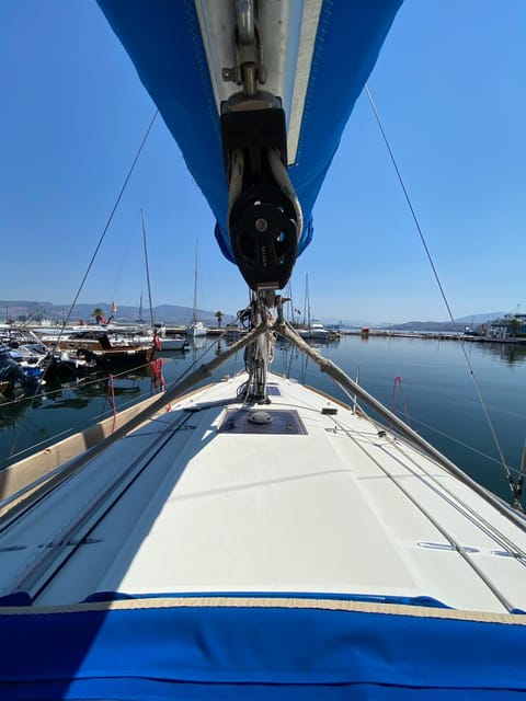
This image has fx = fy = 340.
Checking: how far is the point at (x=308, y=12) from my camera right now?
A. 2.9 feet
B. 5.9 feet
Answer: B
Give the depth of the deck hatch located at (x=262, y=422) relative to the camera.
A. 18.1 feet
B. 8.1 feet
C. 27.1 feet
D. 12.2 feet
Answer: B
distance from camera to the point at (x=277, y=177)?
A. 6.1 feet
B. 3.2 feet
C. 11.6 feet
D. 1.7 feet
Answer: A
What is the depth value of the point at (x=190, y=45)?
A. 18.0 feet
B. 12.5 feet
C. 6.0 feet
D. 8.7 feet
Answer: C
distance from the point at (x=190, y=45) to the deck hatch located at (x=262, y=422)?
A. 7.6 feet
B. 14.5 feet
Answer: A
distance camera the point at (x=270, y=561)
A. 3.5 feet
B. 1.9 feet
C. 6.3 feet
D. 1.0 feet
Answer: C
